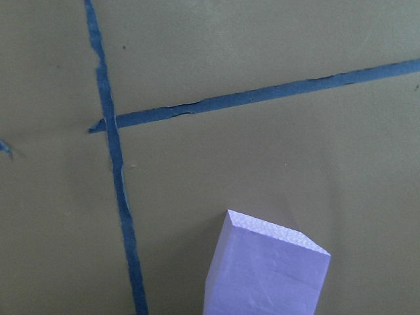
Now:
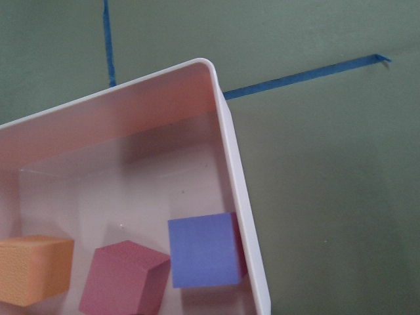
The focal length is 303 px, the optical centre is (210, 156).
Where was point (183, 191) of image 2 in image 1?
out of view
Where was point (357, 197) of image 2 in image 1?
out of view
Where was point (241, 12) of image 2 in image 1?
out of view
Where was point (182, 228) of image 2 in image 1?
out of view
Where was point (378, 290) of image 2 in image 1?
out of view
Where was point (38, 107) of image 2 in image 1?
out of view
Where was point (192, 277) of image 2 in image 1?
out of view
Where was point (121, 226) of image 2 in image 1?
out of view
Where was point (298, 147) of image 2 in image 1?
out of view
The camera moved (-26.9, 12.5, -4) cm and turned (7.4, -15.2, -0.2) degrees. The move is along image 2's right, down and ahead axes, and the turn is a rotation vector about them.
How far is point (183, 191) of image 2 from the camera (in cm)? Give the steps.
Match in image 1: out of view, so can't triangulate
Estimated depth ≈ 34.8 cm
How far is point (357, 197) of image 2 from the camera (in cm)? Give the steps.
Match in image 1: out of view, so can't triangulate
Estimated depth ≈ 30.2 cm
